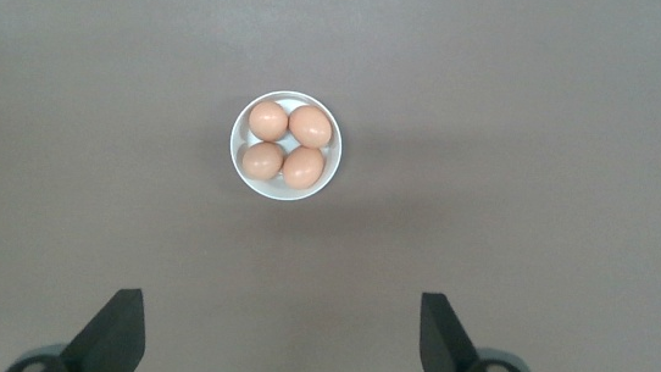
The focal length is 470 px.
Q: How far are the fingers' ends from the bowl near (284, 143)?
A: 0.369 m
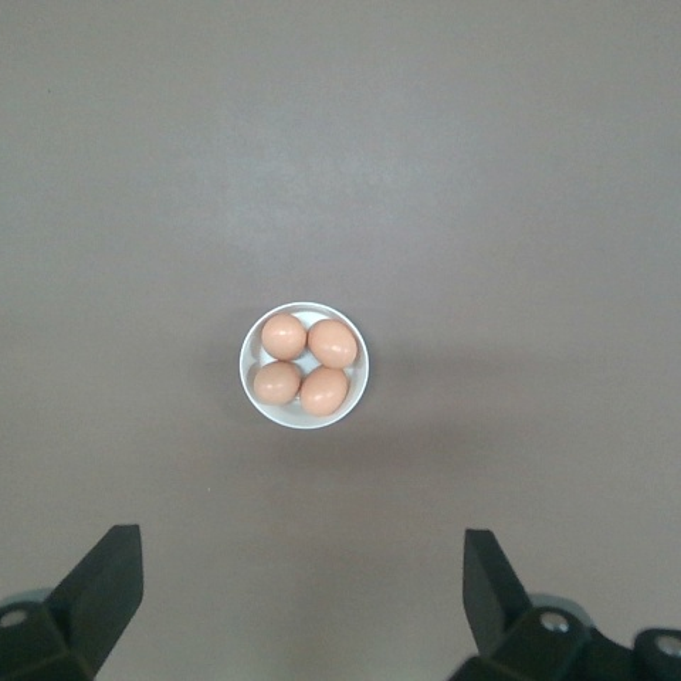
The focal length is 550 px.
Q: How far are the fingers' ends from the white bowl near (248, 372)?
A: 0.372 m
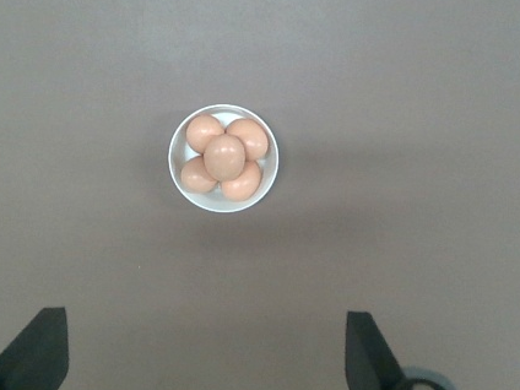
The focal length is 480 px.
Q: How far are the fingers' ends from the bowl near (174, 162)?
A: 0.375 m
